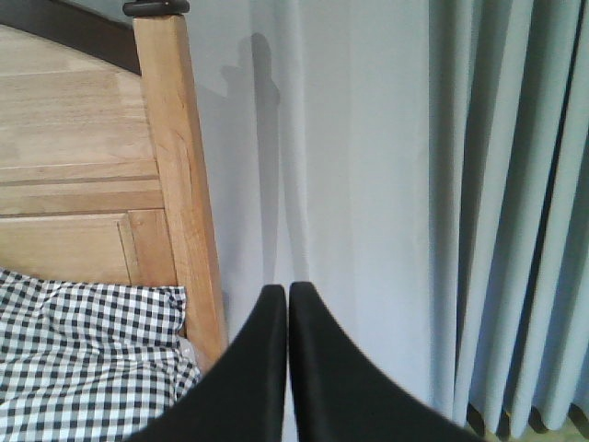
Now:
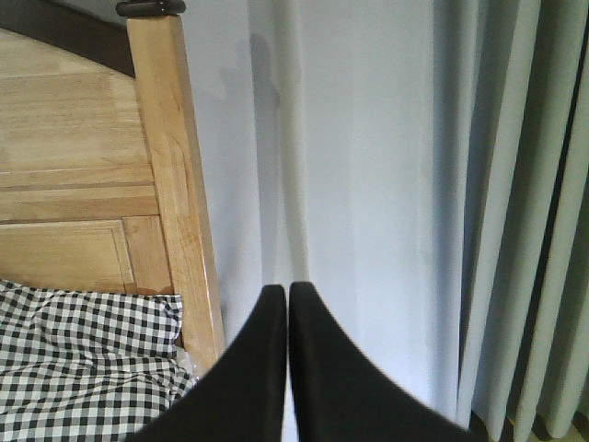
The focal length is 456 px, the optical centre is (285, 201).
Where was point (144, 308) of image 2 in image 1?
[149, 299]
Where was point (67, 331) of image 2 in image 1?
[74, 321]
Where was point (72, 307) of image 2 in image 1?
[79, 298]
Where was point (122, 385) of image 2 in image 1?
[128, 372]
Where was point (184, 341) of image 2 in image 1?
[187, 331]
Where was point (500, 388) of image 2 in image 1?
[496, 379]
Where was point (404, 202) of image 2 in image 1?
[401, 196]
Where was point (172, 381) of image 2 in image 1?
[176, 370]
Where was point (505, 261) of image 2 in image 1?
[501, 255]
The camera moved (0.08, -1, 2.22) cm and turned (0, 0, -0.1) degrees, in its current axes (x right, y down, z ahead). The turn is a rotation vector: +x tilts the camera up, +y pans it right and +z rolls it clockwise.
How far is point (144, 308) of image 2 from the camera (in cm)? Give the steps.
Match in image 1: (149, 299)
Lens distortion: small
Corrected for the turn = (149, 299) rotated by (0, 0, 0.1) degrees = (149, 299)
Parallax in y = 299 − 308 = -9 px, too small to triangulate
Depth by eye ≈ 74.6 cm
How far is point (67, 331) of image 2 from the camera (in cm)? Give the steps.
Match in image 1: (74, 321)
Lens distortion: small
Corrected for the turn = (74, 321) rotated by (0, 0, 0.1) degrees = (74, 321)
Parallax in y = 321 − 331 = -10 px
Pixels from centre = 321 − 201 = 120 px
Depth = (focal length × move down − pixels from centre × move ahead) ÷ parallax = (456 × (-1) − 120 × 2.22) ÷ (-10) = (-456 − 266.4) ÷ (-10) = -722.4 ÷ (-10) = 72.2 cm
